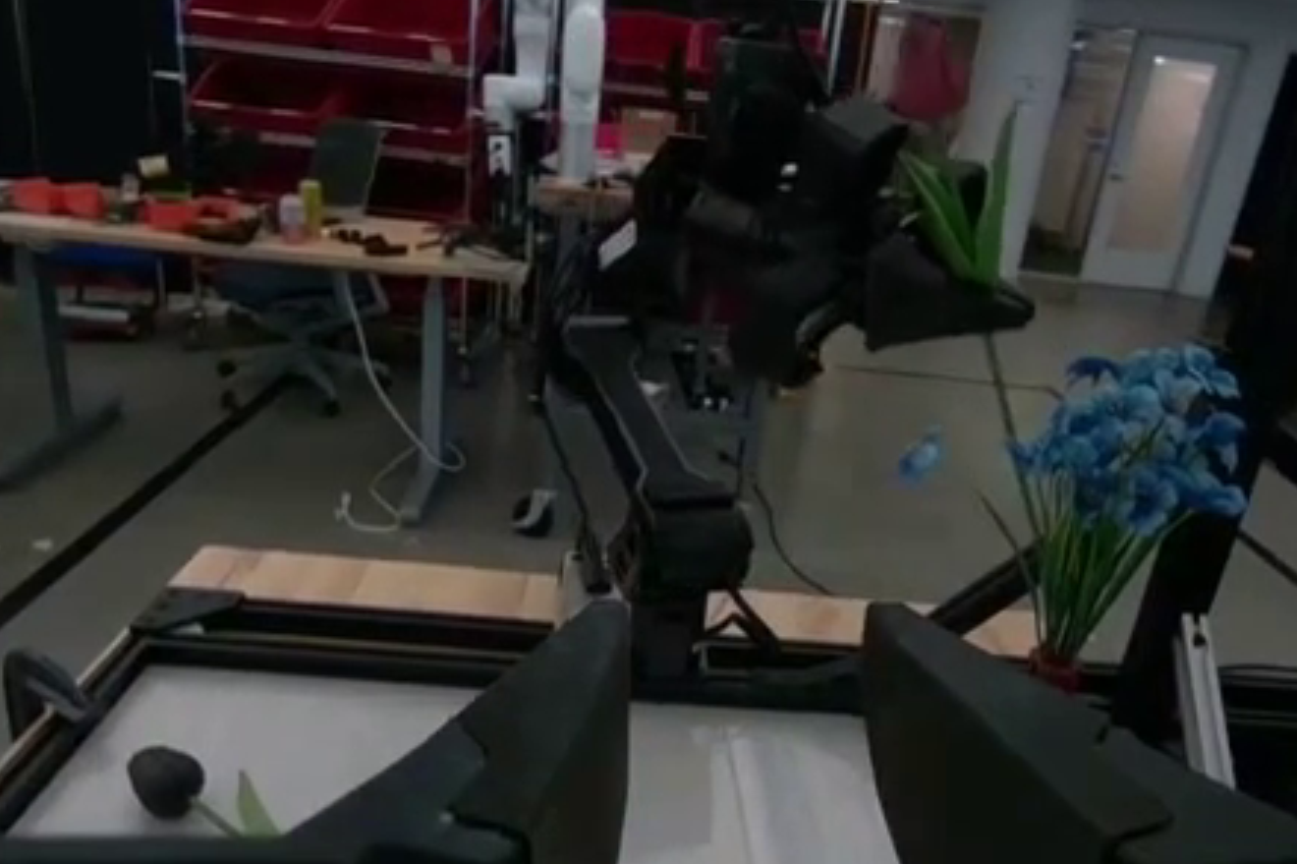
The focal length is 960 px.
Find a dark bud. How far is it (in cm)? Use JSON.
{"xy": [163, 771], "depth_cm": 53.7}
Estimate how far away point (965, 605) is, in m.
0.686
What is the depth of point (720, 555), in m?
0.651
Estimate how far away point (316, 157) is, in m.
3.437
